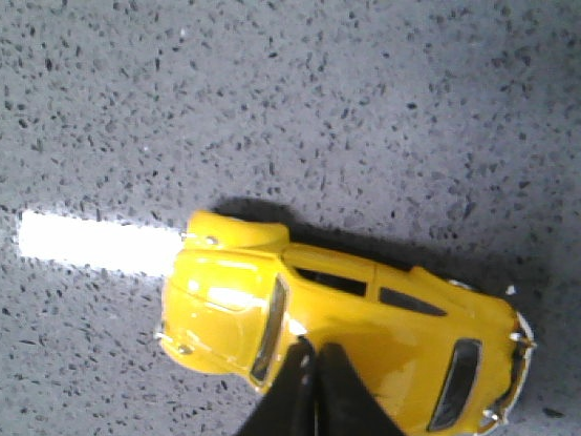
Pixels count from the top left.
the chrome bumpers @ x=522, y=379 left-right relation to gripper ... right
